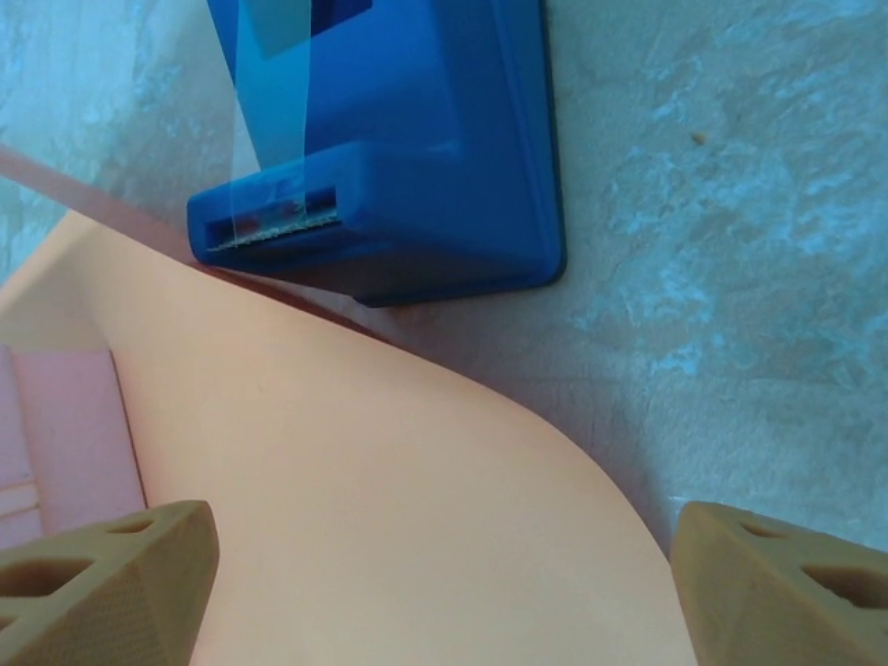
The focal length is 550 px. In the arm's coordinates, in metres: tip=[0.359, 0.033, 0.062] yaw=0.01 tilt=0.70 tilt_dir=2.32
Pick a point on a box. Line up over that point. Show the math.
Box: pixel (61, 446)
Where the gripper would land: (545, 469)
Gap right in the image: about -0.177 m
Gap up in the image: about -0.006 m (measured in the arm's xy plane; from this camera angle, the point appears above the landing spot)
Image right, in the arm's axes = (cos(yaw), sin(yaw)) = (cos(0.01), sin(0.01)) = (1.000, 0.010)
Image up, in the arm's axes = (-sin(yaw), cos(yaw)) = (-0.010, 1.000)
Move = gap right * image right + gap up * image up = -0.177 * (1.000, 0.010) + (-0.006) * (-0.010, 1.000) = (-0.177, -0.008) m
New position = tip + move = (0.359, 0.033) + (-0.177, -0.008) = (0.182, 0.025) m
Distance to move = sqrt((-0.177)^2 + (-0.008)^2) = 0.177 m
Already lined up (within 0.02 m)? 0.177 >= 0.02, so no
